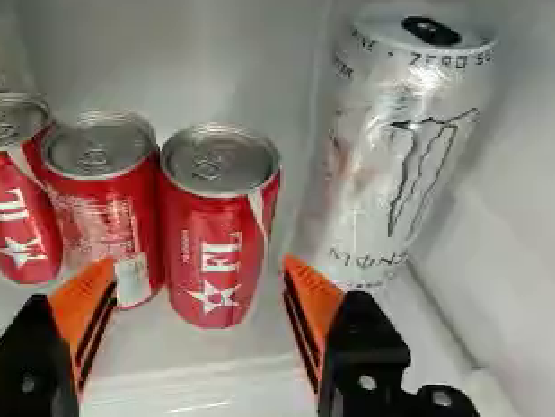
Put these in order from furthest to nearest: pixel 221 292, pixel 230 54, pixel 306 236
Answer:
pixel 230 54 > pixel 306 236 > pixel 221 292

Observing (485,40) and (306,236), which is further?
(306,236)

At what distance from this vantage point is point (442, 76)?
6.81 inches

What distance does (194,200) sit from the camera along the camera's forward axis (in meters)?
0.179

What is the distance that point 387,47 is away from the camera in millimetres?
173

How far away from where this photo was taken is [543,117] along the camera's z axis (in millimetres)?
195

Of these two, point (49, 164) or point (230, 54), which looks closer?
point (49, 164)

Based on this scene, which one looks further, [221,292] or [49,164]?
[221,292]

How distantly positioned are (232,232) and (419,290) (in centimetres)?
15.1

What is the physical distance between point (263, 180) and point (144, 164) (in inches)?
2.14

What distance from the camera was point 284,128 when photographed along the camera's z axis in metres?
0.399

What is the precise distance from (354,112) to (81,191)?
124mm

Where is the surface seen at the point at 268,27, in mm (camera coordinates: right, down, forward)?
(-8, -142, 337)

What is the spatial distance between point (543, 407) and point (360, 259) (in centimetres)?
9.8

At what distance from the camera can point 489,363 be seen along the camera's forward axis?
0.796 feet

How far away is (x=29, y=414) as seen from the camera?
104 millimetres

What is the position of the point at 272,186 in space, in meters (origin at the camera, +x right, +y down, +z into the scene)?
(-0.003, -0.010, 0.190)

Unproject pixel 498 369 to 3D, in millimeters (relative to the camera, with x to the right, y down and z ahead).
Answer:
(107, 79, 238)

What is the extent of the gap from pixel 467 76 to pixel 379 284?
12.4cm

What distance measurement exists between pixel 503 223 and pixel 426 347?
0.086m

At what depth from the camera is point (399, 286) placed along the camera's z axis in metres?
0.294

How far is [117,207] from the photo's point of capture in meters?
0.189

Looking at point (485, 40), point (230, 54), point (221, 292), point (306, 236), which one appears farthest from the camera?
point (230, 54)
